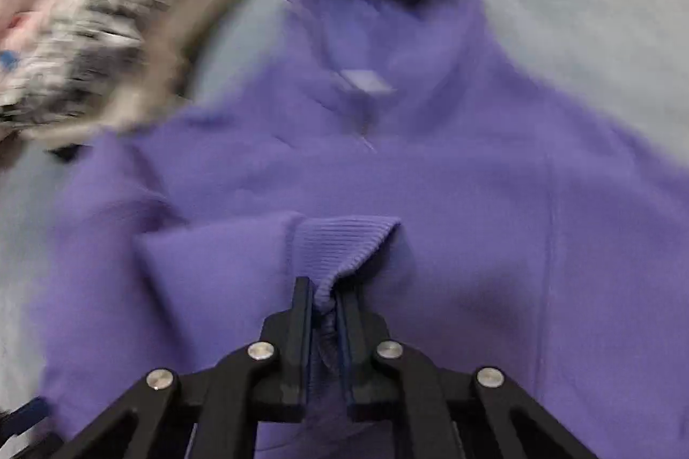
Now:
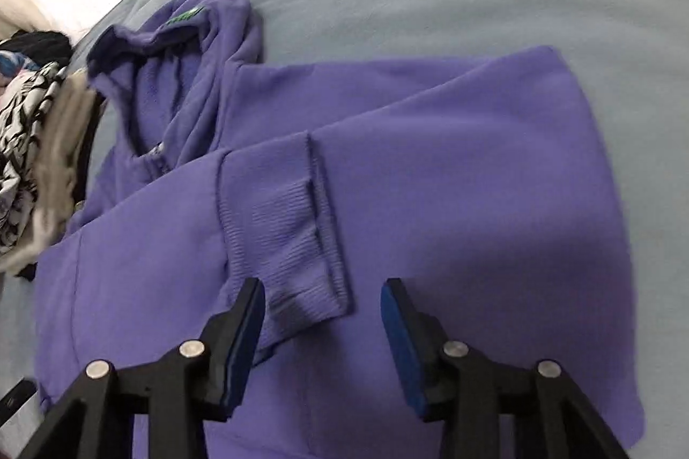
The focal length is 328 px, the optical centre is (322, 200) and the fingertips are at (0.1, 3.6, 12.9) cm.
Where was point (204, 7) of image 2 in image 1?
out of view
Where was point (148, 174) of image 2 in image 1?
[335, 101]
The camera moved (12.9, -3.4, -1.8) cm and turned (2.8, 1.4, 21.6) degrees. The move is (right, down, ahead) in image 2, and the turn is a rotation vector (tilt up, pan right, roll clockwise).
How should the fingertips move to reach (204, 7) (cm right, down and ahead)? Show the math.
Same point in image 1: out of view, so can't triangulate
Estimated depth ≈ 24.1 cm
Right of the camera ≈ -10.5 cm
Down from the camera ≈ -17.1 cm
From the fingertips = (right, down, depth) - fingertips = (-10.5, -17.1, 24.1) - (0.1, 3.6, 12.9) = (-10.6, -20.7, 11.2) cm
Would the fingertips close on that exact spot? no
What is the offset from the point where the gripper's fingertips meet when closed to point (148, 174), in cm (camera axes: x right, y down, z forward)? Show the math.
Same point in image 1: (335, 101)
Lens distortion: too large to triangulate
Estimated depth ≈ 23.8 cm
Right of the camera ≈ -14.0 cm
Down from the camera ≈ -2.1 cm
From the fingertips = (right, down, depth) - fingertips = (-14.0, -2.1, 23.8) - (0.1, 3.6, 12.9) = (-14.1, -5.7, 10.9) cm
Would the fingertips close on that exact spot? no
